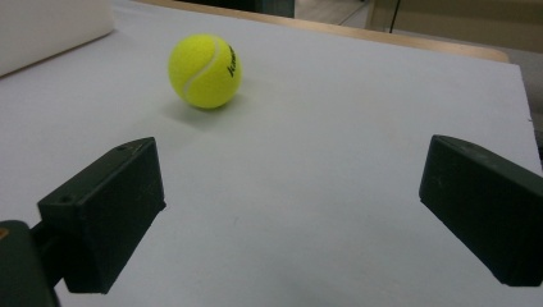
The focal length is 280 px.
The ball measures 63 mm across.
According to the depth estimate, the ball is 231 mm from the camera.
